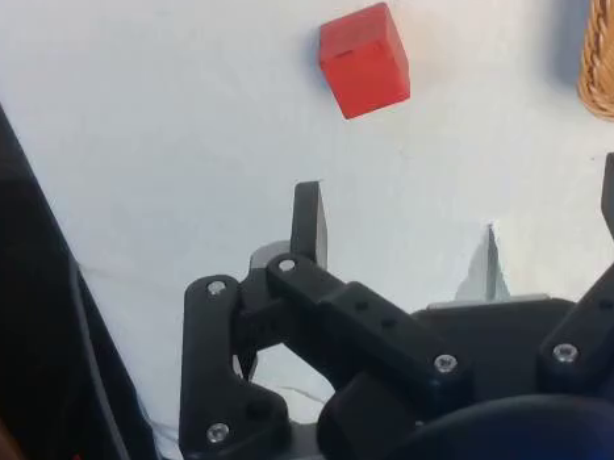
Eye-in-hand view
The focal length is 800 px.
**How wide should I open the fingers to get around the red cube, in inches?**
Around 2.3 in

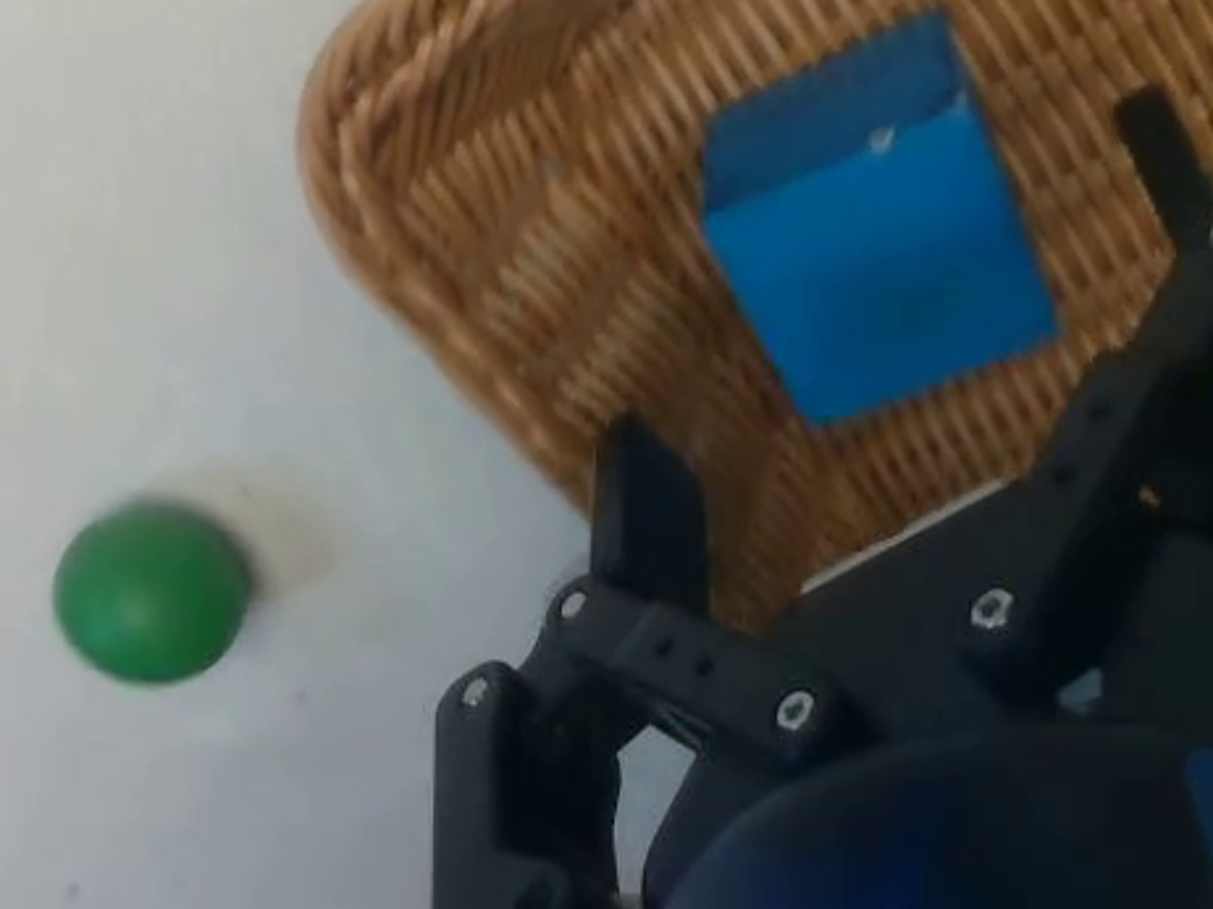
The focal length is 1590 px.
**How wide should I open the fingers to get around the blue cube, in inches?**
Around 2.0 in

